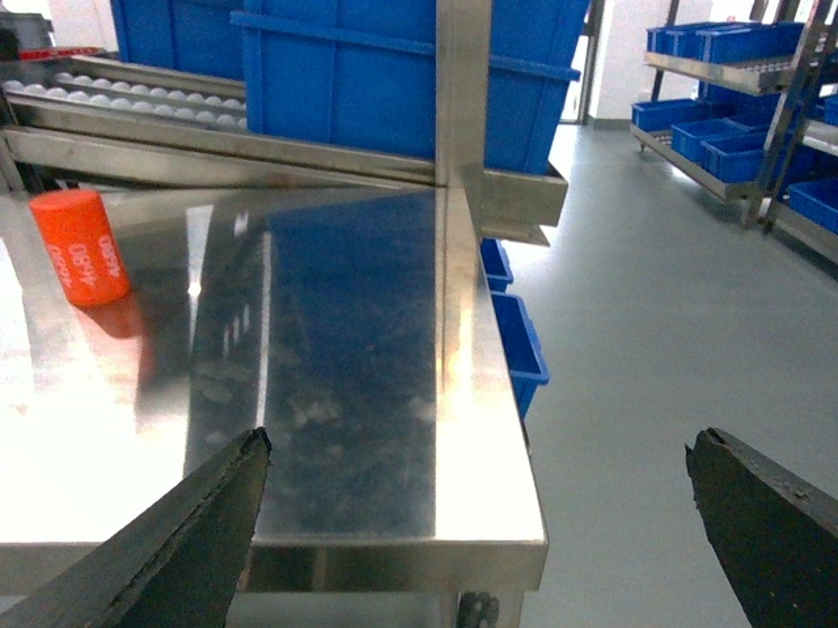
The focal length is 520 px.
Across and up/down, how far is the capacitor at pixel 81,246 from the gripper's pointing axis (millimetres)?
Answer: 278 to the left, 77 down
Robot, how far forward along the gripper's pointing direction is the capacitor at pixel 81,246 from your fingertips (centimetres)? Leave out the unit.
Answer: 29.4
